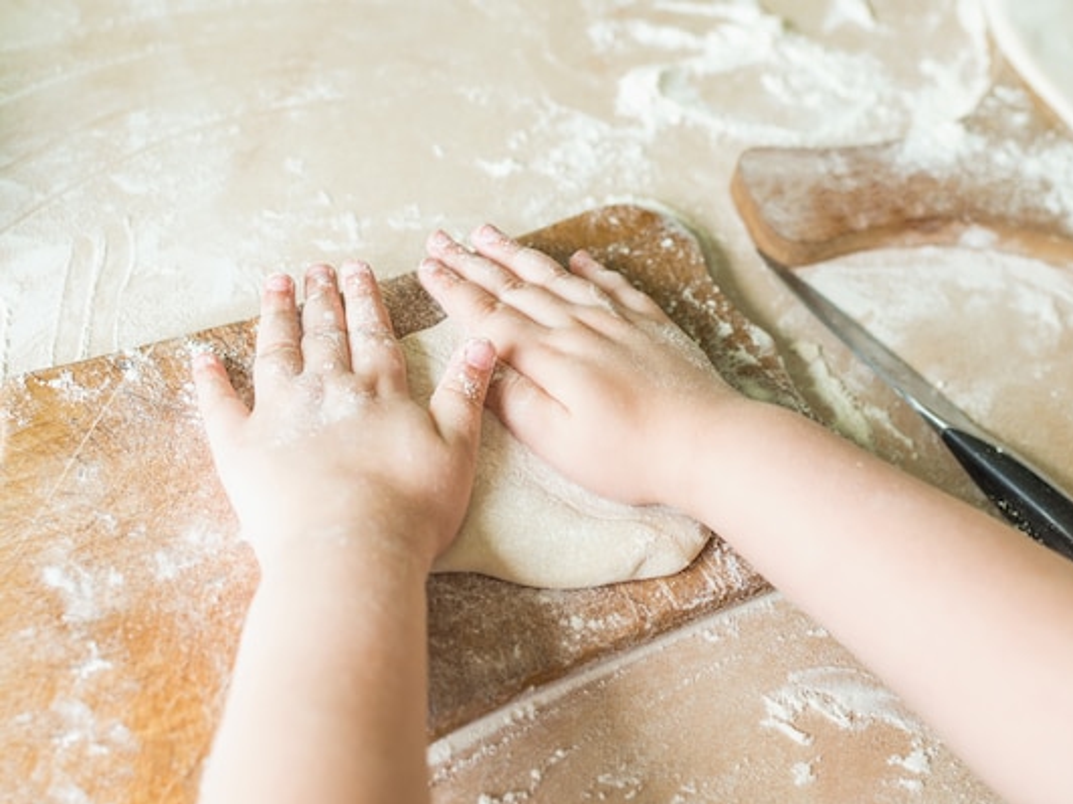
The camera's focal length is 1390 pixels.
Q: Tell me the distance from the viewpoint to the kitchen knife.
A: 49cm
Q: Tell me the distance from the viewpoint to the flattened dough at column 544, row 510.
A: 45cm
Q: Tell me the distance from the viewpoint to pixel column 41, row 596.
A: 42cm
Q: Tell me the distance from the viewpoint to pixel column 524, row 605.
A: 44cm
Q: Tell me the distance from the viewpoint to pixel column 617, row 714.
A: 44cm
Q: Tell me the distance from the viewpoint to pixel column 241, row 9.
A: 66cm
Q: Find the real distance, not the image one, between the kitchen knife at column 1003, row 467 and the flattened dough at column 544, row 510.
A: 17cm
